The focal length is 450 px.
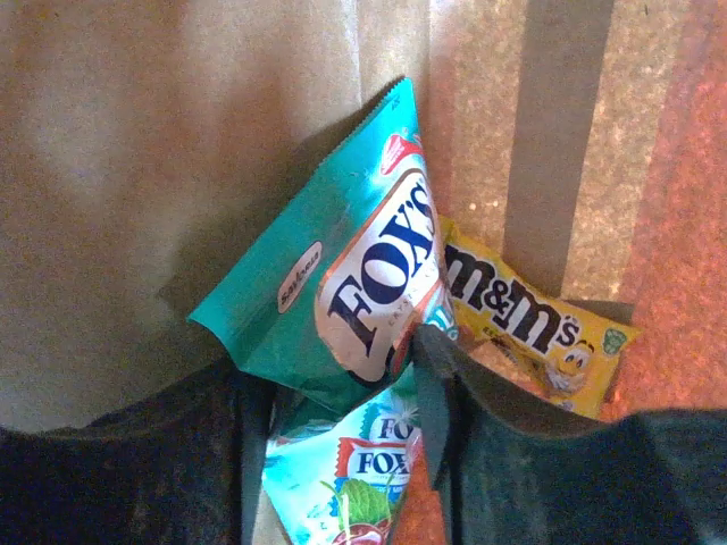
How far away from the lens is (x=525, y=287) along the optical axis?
0.718 feet

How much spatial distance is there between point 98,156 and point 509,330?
0.616 feet

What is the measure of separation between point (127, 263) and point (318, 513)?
9.9cm

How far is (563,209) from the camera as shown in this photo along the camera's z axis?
205 mm

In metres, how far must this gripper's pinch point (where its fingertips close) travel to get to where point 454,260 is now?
0.089

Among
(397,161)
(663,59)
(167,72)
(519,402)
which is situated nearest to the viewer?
(519,402)

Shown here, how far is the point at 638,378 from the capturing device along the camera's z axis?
0.728 feet

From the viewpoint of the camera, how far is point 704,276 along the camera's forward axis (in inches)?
7.22

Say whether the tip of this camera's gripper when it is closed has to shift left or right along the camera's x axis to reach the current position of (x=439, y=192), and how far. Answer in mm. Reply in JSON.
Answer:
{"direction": "right", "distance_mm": 41}

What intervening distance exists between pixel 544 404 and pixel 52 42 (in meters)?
0.112

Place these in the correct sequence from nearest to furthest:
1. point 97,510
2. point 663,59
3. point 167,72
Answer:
point 97,510, point 167,72, point 663,59

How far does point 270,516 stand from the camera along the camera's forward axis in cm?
14.4

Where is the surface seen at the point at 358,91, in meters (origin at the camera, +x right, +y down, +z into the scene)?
(-0.003, -0.065, 0.157)

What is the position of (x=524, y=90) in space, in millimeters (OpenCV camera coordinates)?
(65, -76, 183)

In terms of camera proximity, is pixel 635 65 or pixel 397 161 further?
pixel 635 65

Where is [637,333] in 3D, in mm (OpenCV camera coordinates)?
(133, 29, 216)

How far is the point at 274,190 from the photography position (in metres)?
0.137

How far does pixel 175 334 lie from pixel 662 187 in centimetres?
20.0

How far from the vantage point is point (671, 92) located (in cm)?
17.2

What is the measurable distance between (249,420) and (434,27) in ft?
0.539

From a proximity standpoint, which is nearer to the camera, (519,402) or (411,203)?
(519,402)

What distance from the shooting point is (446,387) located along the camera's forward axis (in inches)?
3.56

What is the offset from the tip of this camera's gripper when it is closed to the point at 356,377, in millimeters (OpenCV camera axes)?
(4, 8, -33)

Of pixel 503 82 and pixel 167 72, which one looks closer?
pixel 167 72

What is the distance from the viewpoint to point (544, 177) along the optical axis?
199 millimetres

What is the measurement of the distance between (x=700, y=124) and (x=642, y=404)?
134 millimetres

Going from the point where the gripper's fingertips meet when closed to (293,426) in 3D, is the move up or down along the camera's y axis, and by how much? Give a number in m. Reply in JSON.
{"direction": "down", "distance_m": 0.022}
